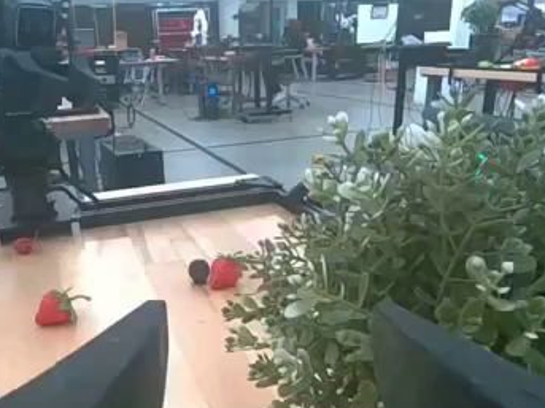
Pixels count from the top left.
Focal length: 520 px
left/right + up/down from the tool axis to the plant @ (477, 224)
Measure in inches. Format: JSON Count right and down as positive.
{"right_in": 2.7, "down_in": -0.3}

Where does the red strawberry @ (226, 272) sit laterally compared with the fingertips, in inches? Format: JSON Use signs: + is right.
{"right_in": -0.2}

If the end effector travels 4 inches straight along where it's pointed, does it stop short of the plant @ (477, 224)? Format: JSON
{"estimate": false}

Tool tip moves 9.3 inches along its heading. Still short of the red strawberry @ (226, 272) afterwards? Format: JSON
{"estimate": true}

